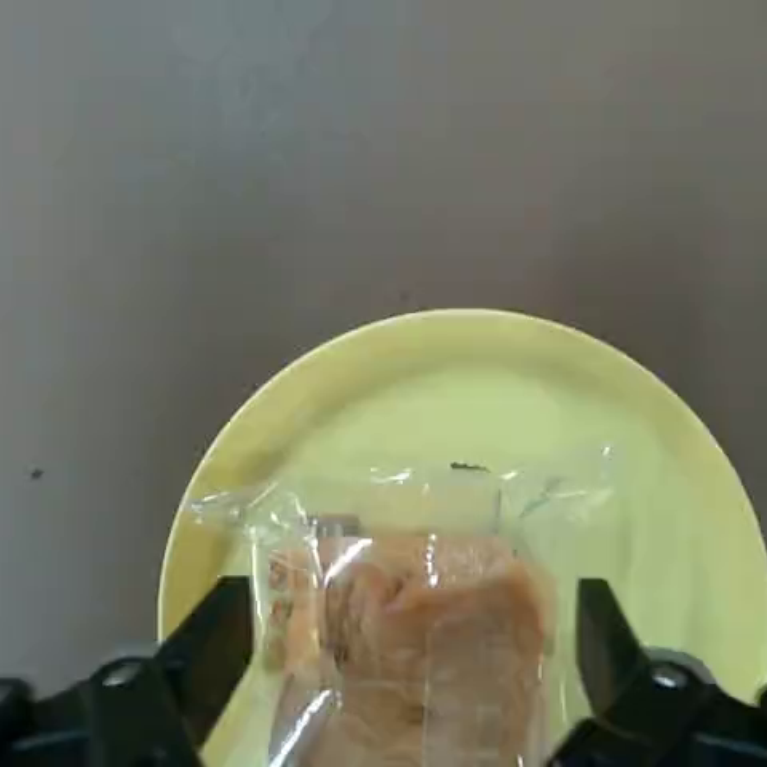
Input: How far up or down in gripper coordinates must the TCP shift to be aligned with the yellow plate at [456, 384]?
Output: You'd move 4.7 centimetres up.
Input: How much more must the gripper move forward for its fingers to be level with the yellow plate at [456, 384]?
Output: 5.5 centimetres along the approach axis.
